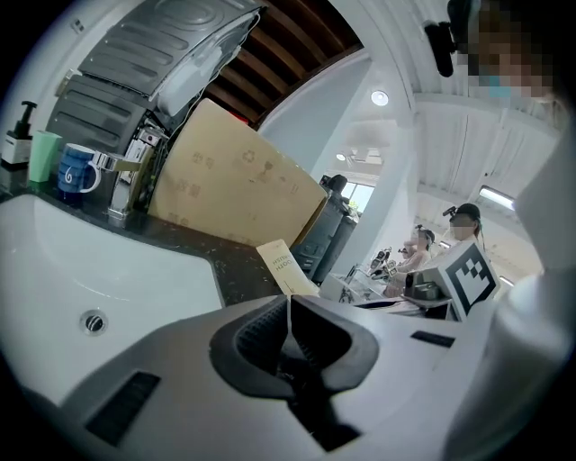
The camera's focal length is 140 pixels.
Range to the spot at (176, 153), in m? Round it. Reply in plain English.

The distance between the lens and the spot at (176, 153) is 0.2 m.

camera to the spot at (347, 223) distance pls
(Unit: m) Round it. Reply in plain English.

The camera sees the spot at (347, 223) at a depth of 1.5 m.

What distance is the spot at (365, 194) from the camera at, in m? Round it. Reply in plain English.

Seen from the camera, the spot at (365, 194) lies at a depth of 4.5 m.

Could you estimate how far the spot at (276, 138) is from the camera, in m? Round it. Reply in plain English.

The z-distance from the camera to the spot at (276, 138) is 1.2 m.

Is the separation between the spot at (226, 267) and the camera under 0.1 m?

no

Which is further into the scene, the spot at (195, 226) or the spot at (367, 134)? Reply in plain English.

Between the spot at (195, 226) and the spot at (367, 134), the one lying at greater depth is the spot at (367, 134).

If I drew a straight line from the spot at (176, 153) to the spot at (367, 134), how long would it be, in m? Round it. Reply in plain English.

The vector from the spot at (176, 153) to the spot at (367, 134) has a length of 4.8 m.

